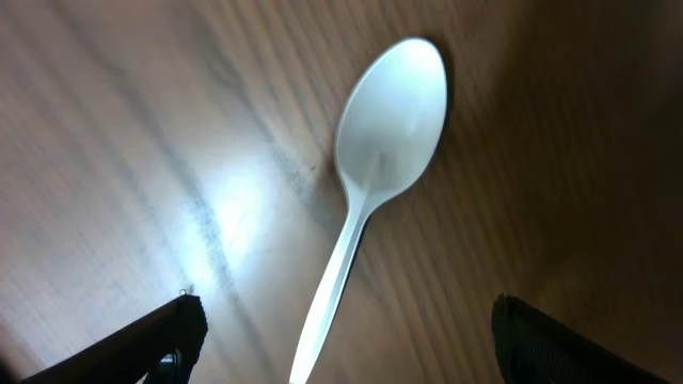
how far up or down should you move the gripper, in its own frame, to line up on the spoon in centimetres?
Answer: 4.2 cm up
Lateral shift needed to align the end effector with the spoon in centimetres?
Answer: 2.0 cm to the right
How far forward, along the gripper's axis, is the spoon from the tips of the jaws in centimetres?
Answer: ~6.0 cm
